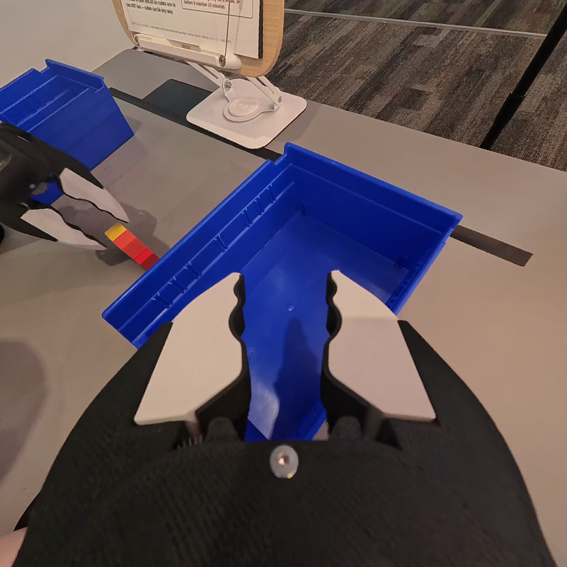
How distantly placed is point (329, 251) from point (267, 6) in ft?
0.95

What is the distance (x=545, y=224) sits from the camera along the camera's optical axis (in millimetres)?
315

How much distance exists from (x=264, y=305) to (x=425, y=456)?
279 mm

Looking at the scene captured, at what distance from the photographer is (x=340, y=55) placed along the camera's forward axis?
6.348ft

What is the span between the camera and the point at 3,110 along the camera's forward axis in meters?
0.51

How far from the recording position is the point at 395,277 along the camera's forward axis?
1.028 ft

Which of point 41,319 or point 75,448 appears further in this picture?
point 41,319

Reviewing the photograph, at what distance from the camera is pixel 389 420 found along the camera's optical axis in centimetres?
6.1

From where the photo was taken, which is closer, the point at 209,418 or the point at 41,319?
the point at 209,418

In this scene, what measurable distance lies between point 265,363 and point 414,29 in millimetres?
2820

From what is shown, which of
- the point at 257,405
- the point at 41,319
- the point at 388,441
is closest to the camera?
the point at 388,441

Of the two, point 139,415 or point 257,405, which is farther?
point 257,405

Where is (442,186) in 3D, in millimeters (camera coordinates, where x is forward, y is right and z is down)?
(366, 236, -143)

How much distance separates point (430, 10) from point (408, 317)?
3.01 meters

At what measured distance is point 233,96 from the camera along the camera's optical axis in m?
0.54

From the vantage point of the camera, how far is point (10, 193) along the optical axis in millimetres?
260

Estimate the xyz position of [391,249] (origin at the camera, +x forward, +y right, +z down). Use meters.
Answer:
(0.309, 0.135, -0.042)

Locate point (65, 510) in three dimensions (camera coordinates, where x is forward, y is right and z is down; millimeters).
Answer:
(47, -41, 43)

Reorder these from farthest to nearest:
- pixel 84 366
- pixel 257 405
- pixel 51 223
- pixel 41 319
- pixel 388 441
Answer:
pixel 41 319
pixel 84 366
pixel 51 223
pixel 257 405
pixel 388 441

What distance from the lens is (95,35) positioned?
2.24 meters

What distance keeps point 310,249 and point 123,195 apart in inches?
14.68

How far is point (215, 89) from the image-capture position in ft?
1.91

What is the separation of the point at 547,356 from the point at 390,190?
0.24 meters
